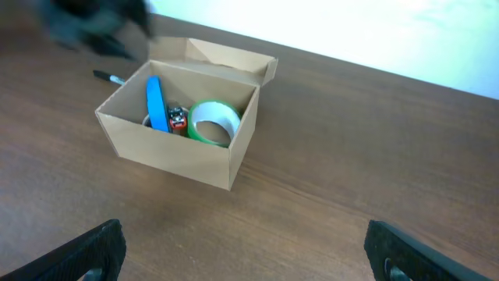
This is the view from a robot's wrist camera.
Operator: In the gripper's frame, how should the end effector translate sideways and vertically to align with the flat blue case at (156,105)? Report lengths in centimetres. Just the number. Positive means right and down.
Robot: [-14, 4]
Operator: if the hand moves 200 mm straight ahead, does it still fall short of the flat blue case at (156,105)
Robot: yes
